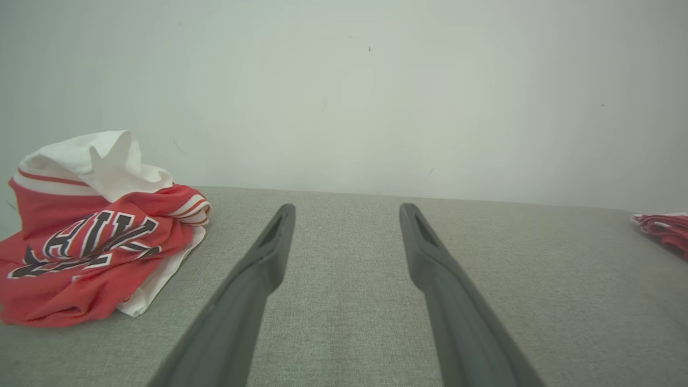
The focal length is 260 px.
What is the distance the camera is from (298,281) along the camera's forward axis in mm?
258

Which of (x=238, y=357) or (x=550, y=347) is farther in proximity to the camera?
(x=550, y=347)

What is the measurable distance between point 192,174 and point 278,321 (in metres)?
0.51

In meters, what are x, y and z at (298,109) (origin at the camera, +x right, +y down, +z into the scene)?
(-0.098, -0.205, 0.552)

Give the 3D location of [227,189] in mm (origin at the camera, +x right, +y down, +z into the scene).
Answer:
(-204, -28, 450)

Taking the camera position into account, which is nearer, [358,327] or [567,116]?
[358,327]

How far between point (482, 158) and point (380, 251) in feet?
1.51

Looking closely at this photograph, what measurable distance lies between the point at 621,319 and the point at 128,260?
47.2 cm

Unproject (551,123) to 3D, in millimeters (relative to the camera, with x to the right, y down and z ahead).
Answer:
(487, -193, 594)

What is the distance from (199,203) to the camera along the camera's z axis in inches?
11.32

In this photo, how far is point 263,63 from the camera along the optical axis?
51.2cm

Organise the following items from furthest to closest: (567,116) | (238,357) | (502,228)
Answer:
(567,116) → (502,228) → (238,357)

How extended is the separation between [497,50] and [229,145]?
0.61 m

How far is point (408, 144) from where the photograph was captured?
0.60 meters

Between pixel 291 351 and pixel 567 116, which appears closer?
pixel 291 351

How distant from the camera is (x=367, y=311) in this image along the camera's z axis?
0.769 feet

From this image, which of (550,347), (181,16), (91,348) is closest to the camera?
(91,348)

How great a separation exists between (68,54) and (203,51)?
27.6cm

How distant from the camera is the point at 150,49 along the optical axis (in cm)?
48.7

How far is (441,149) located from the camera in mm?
607

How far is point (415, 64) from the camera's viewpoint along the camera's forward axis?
0.53 meters

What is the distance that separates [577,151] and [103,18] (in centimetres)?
107.6

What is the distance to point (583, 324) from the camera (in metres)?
0.24
